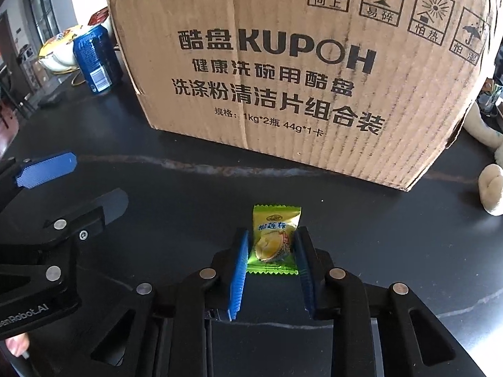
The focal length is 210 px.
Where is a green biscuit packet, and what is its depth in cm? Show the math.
Location: (275, 223)
Edges: (272, 274), (275, 205)
Size in the image = √((275 - 272)² + (274 - 205)²) = 69 px
True size ≈ 3.9 cm
Distance = focal length · true size / size in the image = 210 · 3.9 / 69 = 11.9 cm
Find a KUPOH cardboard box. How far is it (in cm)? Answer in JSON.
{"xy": [342, 54], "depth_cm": 7.9}
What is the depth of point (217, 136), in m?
0.156
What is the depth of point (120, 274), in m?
0.110
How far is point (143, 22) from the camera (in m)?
0.086
